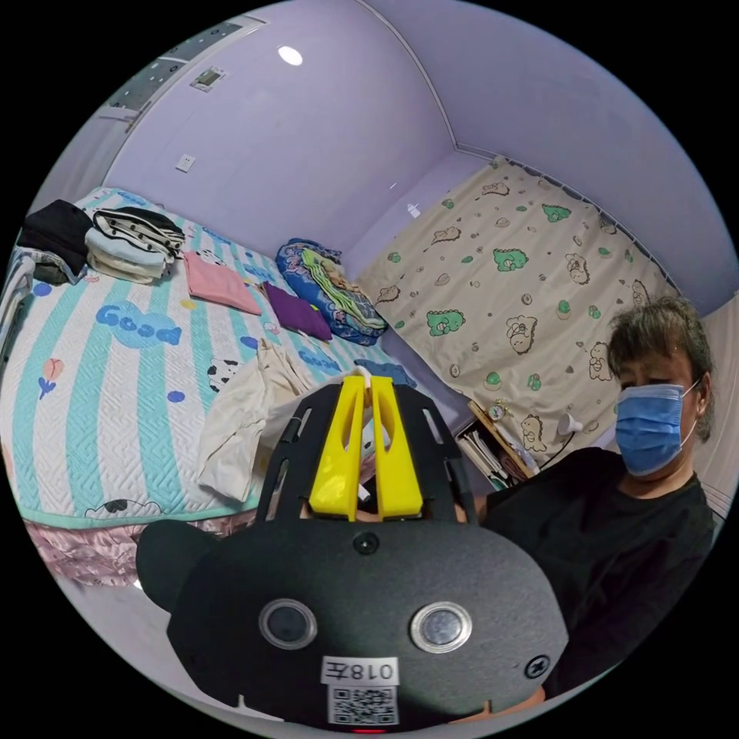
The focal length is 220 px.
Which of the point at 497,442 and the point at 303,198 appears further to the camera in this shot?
the point at 303,198

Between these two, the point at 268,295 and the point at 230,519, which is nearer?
the point at 230,519

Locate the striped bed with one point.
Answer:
(100, 400)

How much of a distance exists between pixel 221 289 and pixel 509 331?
1.989 metres

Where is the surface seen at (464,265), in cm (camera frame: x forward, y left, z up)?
(172.0, -84.1, 99.9)

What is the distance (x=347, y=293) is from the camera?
1.865 metres

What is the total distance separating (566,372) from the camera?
130.6 centimetres

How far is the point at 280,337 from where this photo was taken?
1073mm

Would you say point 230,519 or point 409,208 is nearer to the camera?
point 230,519

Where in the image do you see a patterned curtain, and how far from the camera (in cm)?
(523,292), 148.1 cm

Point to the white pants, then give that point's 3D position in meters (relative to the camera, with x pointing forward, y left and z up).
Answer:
(245, 419), at (0.559, 0.371, -0.129)

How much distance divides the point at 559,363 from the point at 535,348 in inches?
9.51

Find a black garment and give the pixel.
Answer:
(54, 231)

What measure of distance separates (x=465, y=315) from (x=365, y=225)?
1.779 metres

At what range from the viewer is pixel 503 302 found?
61.84 inches

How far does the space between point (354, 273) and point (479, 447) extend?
2213 mm

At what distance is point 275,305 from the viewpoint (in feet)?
4.023

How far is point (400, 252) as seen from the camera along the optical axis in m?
2.073

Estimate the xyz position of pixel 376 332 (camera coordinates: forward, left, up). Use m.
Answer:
(2.128, -0.036, 0.425)

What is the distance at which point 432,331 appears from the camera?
1831 millimetres

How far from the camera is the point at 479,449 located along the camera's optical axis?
1.260m

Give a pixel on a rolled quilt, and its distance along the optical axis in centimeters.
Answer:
[331, 292], 172.5 centimeters
